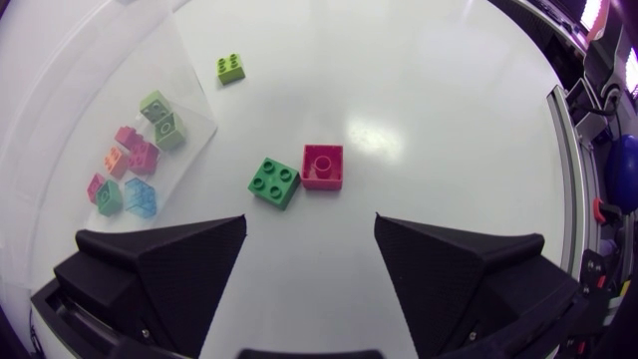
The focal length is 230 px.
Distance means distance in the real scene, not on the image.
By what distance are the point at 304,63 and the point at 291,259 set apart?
0.22m

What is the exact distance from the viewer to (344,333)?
138 millimetres

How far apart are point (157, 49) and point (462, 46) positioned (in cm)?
40.0

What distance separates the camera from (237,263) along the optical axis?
6.69 inches

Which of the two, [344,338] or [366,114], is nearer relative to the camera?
[344,338]

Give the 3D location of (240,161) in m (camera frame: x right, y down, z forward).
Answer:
(-0.067, -0.001, 0.212)

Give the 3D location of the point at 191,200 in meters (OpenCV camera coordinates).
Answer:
(-0.115, 0.038, 0.198)

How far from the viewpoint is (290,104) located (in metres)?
0.24

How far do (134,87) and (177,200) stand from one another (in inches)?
4.94

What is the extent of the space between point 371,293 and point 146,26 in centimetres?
25.0

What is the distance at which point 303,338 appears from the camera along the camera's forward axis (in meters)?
0.14

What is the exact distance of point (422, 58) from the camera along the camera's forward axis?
0.26m

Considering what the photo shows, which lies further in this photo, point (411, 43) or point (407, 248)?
point (411, 43)

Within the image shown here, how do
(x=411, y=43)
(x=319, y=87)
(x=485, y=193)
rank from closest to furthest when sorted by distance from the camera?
(x=485, y=193)
(x=319, y=87)
(x=411, y=43)

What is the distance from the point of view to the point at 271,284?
16.1cm

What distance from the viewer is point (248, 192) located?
0.20m

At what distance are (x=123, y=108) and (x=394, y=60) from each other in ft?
0.96

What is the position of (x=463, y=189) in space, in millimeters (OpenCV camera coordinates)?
(145, 26, 177)

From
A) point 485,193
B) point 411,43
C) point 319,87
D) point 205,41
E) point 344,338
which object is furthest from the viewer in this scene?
point 205,41

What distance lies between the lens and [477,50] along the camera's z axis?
26.5 cm

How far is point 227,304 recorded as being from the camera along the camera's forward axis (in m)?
0.15

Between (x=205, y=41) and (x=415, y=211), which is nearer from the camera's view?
(x=415, y=211)

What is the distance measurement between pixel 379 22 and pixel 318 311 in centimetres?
38.6
